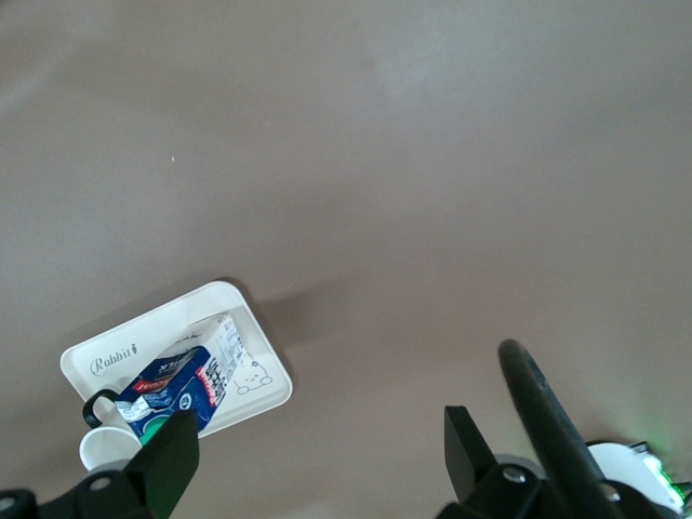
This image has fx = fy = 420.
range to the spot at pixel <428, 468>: 70 centimeters
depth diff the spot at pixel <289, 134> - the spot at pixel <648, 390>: -11 centimeters
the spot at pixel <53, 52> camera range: 51 centimeters
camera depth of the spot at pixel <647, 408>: 66 centimeters
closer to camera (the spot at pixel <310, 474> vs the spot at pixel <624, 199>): the spot at pixel <624, 199>
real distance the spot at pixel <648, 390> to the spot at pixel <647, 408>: 3 centimeters
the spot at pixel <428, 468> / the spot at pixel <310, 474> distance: 20 centimeters
